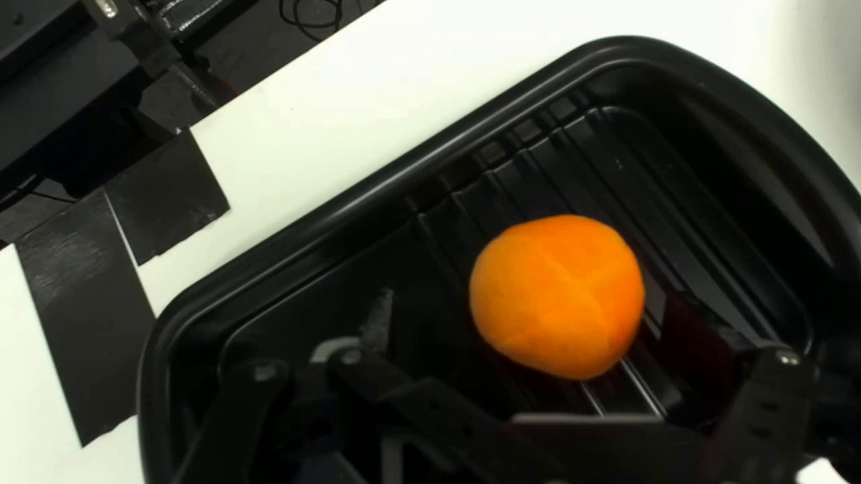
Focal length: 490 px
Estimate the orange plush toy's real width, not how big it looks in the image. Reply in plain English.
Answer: Looks like 54 millimeters.
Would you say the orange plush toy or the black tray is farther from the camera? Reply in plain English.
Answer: the black tray
